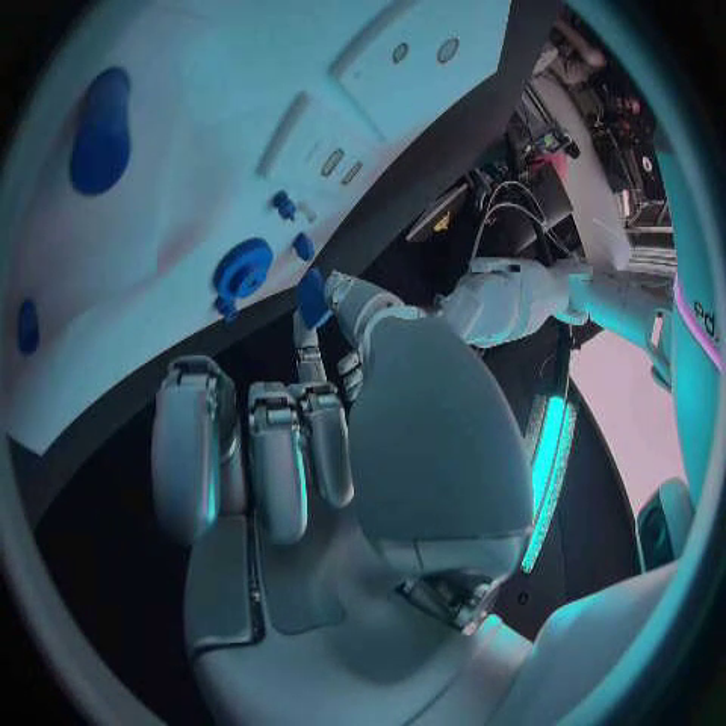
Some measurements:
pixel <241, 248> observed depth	6 inches
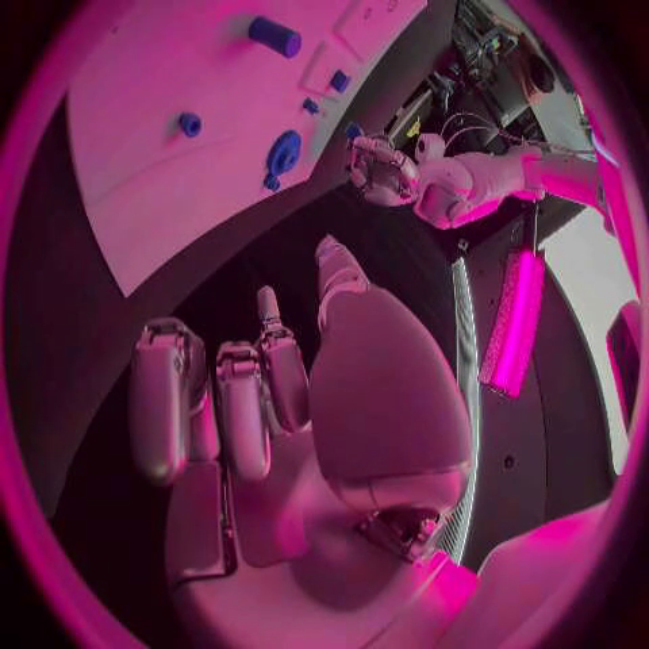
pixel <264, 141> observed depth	7 inches
